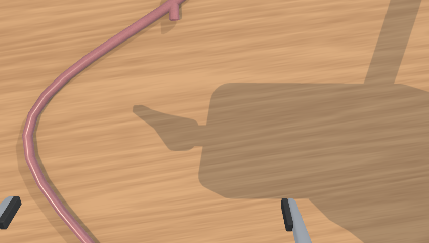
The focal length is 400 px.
Prompt: distance from camera to pixel x=422, y=203?
A: 10.3 inches
B: 18.2 inches
C: 57.0 inches
D: 32.2 inches
Response: A

Prompt: how far is pixel x=391, y=104 from pixel x=422, y=203 in real life
A: 2.7 inches
B: 1.3 inches
Response: A

Prompt: depth of pixel x=391, y=104
A: 10.0 inches
B: 15.3 inches
Response: A

Prompt: Would pixel x=270, y=238 be more than 6 inches from the camera in this shot?
A: No
B: Yes
Response: B

Prompt: is pixel x=342, y=201 closer than 5 inches to the camera
A: Yes
B: No
Response: B

Prompt: Pixel x=116, y=45 is how far from the camera?
A: 19.8 inches
B: 9.5 inches
C: 41.2 inches
Response: B

